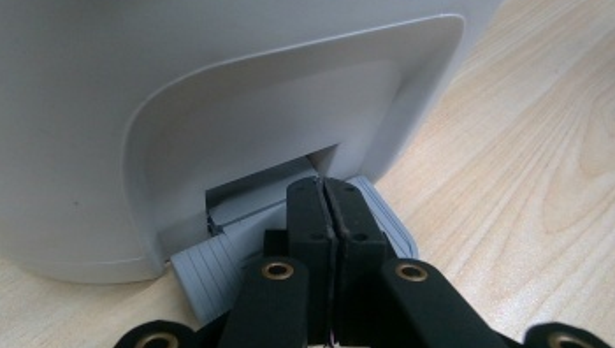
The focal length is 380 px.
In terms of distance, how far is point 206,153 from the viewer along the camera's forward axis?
0.080m

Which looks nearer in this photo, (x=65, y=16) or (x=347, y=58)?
(x=65, y=16)

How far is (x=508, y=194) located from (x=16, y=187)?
0.158m

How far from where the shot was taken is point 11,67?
43mm

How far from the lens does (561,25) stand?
25.3cm

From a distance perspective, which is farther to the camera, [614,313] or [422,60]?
[614,313]

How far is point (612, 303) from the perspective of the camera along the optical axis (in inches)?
5.16

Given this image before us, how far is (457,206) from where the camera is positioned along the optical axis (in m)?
0.146

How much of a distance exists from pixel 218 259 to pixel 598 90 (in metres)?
0.224

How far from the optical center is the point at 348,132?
10.9 centimetres

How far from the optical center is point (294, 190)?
95 mm

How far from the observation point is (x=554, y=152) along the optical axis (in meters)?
0.174

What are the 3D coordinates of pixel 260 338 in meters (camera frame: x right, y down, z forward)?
(-0.007, 0.024, 0.054)

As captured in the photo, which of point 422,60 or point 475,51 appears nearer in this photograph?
point 422,60

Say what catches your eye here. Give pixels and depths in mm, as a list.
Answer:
- pedal (217, 268): 87 mm

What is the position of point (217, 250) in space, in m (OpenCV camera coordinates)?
(-0.022, 0.018, 0.090)

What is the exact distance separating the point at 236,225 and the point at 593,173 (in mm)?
160
